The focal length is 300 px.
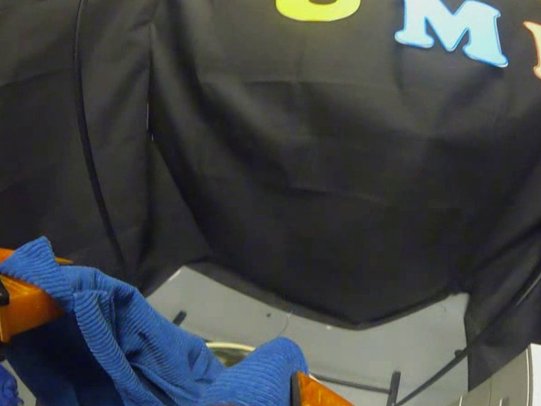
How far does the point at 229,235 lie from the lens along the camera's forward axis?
1.121 meters

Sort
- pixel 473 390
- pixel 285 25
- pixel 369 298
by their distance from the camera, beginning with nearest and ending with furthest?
pixel 473 390 < pixel 285 25 < pixel 369 298

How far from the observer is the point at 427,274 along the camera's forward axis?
96.9 centimetres

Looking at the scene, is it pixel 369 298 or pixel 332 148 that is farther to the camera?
pixel 369 298

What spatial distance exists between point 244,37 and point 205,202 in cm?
70.0

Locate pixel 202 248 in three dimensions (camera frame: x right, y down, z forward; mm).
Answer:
(-293, 217, 1219)

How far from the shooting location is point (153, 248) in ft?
3.649

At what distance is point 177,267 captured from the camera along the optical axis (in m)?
1.180

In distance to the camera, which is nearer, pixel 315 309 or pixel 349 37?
pixel 349 37

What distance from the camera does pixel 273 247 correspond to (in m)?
1.062

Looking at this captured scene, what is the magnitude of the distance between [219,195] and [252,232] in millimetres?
195

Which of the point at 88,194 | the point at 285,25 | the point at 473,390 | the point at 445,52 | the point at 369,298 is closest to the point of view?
the point at 473,390

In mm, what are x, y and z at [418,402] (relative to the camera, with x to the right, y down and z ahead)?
(503, 744, 668)

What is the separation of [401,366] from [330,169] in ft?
2.774

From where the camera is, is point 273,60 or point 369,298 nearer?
point 273,60

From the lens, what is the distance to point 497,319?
39.0 centimetres

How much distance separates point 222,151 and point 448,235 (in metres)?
0.847

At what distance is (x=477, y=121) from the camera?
2.228 ft

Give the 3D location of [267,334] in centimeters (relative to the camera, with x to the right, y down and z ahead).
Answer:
(-1.4, 54.5, 97.2)

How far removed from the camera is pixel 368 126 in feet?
2.590

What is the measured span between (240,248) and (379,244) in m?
0.526

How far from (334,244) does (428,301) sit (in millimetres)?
575

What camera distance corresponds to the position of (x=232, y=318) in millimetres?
1022
